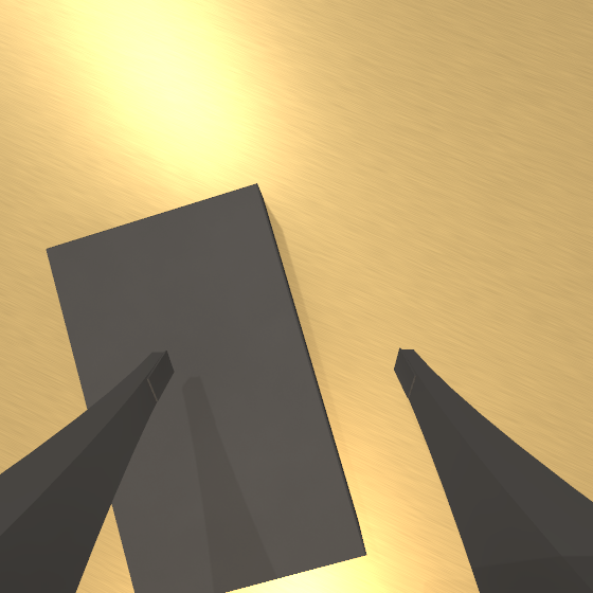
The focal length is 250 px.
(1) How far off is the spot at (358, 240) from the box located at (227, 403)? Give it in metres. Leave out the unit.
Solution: 0.114
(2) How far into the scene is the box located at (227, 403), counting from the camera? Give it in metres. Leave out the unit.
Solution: 0.124
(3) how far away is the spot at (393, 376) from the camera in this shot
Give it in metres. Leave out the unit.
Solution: 0.142
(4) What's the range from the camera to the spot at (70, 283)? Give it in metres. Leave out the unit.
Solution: 0.129
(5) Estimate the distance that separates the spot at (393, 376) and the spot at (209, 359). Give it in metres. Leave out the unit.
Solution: 0.103
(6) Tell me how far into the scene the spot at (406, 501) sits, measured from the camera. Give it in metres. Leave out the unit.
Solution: 0.140
